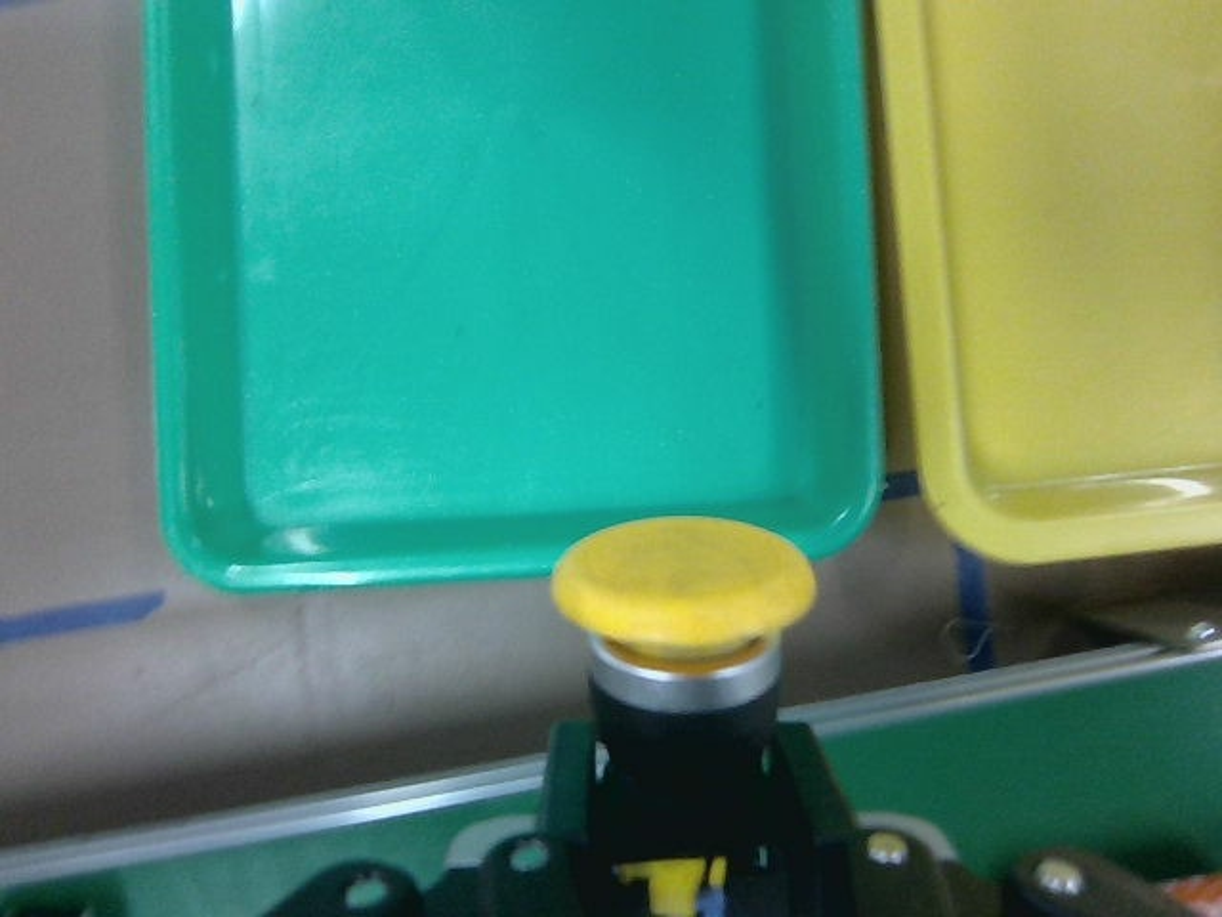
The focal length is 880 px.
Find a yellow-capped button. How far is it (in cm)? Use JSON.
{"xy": [676, 587], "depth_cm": 13.1}
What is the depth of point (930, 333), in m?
0.30
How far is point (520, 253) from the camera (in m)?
0.33
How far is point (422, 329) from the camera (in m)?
0.33
